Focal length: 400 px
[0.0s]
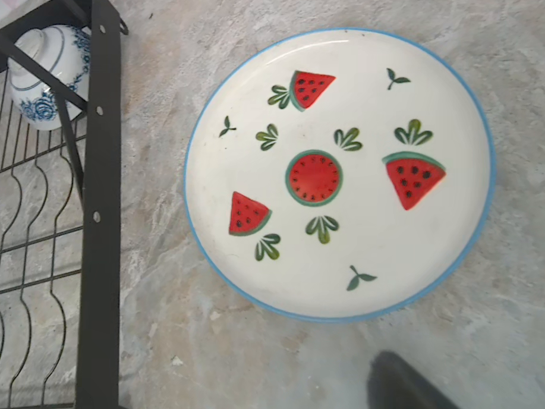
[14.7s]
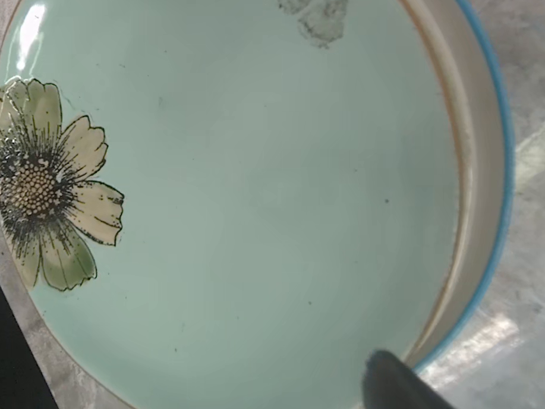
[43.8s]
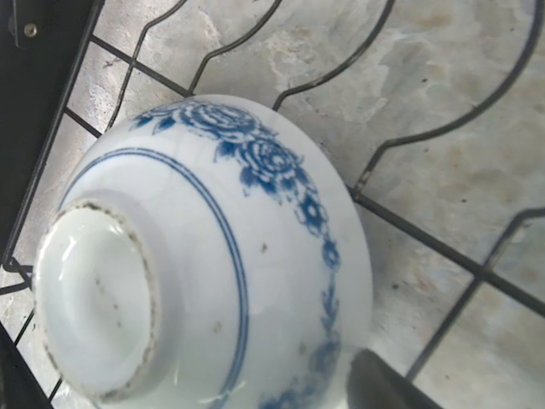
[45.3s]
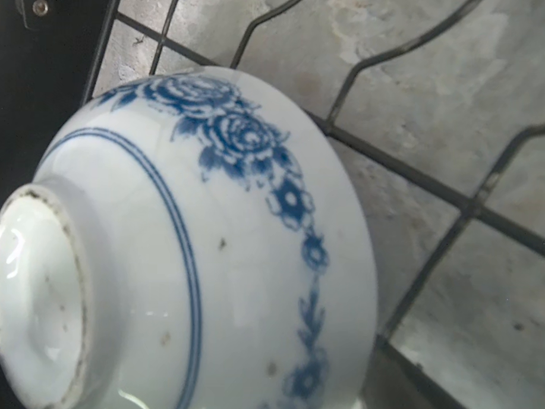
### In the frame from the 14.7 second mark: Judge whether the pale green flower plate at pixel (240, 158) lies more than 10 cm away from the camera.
Yes.

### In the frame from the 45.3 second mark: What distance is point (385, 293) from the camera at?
The depth is 13.1 cm.

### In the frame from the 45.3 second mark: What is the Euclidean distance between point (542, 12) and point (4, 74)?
Straight line: 17.3 cm.

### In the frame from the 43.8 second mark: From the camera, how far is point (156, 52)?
I'd estimate 18.5 cm.

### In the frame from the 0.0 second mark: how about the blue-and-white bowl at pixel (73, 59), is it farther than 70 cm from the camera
No.

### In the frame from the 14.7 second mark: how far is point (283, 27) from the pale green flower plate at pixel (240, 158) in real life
Straight line: 5.0 cm.

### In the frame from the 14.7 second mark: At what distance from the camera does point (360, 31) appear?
Estimated at 13.4 cm.

